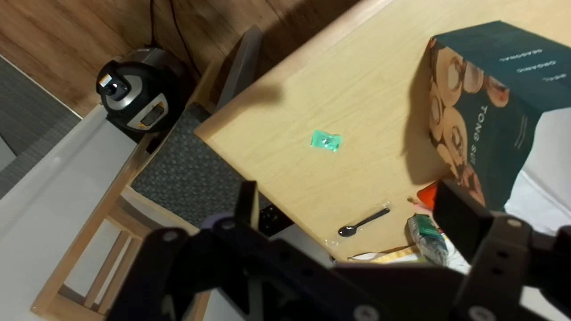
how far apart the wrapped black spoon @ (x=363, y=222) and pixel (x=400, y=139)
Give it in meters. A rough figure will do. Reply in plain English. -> Roughly 0.23 metres in a straight line.
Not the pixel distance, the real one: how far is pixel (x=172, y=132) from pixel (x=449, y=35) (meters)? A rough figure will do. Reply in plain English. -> I'd say 0.79 metres.
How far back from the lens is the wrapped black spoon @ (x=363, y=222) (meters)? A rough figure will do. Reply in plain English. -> Estimated at 0.78 metres.
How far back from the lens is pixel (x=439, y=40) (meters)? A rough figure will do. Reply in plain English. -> About 0.51 metres.
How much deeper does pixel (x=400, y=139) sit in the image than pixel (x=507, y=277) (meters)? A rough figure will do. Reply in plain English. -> Around 0.57 metres deeper.
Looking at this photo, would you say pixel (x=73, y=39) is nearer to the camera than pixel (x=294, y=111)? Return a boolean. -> false
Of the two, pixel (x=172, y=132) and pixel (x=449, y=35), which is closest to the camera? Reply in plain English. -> I'd say pixel (x=449, y=35).
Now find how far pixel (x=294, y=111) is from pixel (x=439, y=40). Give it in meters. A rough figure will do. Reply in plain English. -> They're about 0.26 metres apart.
